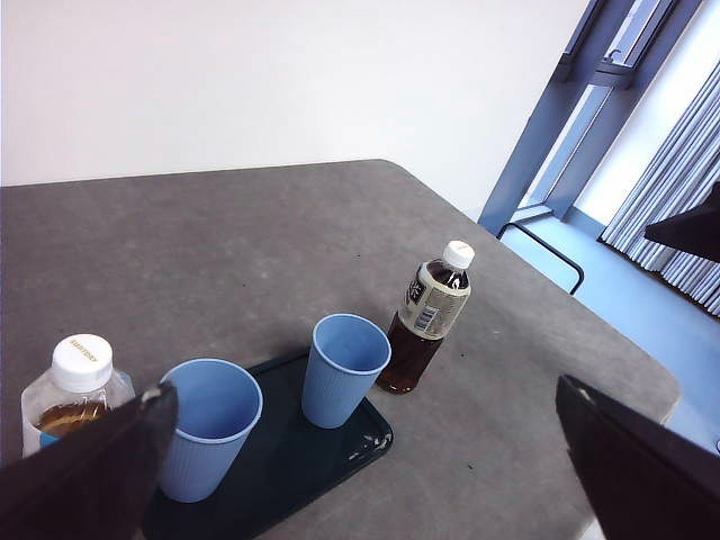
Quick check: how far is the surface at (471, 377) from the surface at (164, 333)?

41 cm

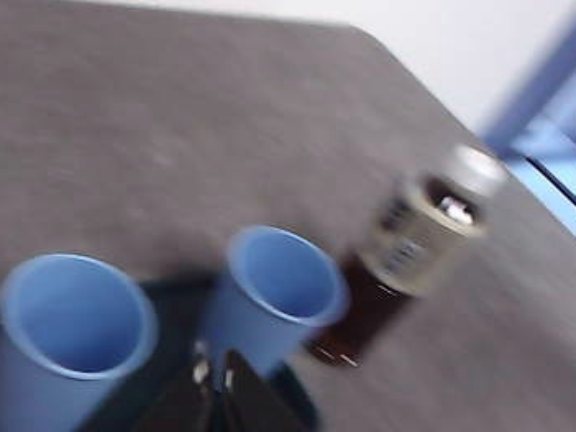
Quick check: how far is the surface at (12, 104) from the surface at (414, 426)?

46 cm

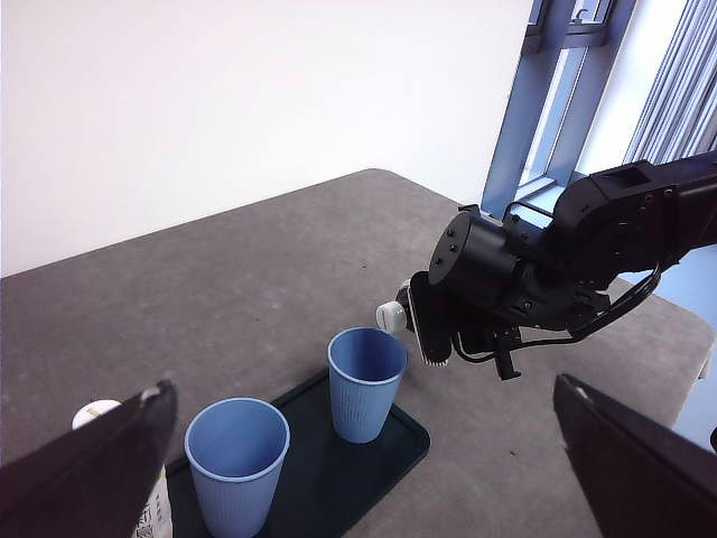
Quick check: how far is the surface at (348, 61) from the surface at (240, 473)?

84 cm

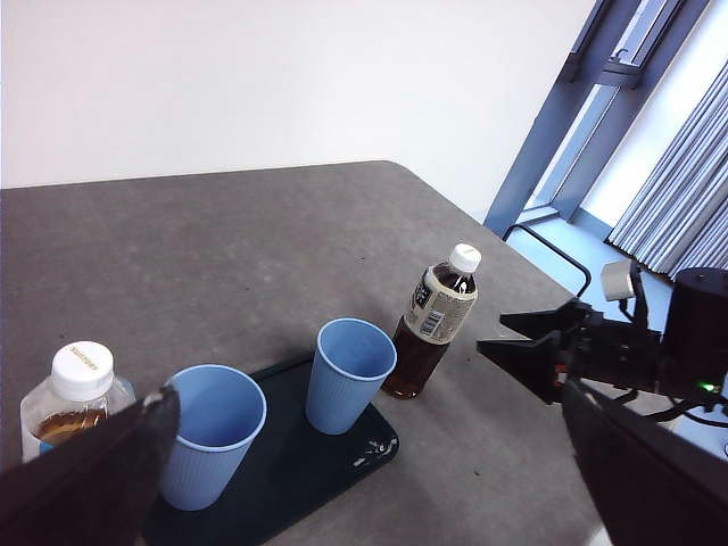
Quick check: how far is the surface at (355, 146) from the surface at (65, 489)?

111 cm

